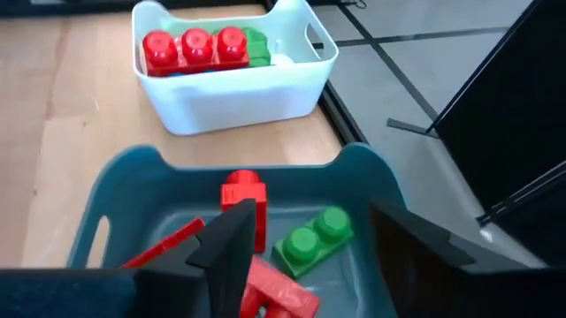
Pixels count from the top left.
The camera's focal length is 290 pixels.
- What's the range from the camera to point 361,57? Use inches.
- 77 inches
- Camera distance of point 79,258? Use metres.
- 0.16 metres
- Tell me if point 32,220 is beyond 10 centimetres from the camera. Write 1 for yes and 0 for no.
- 1
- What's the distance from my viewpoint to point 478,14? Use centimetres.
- 253 centimetres
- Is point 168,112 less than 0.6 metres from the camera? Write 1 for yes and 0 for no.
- 1
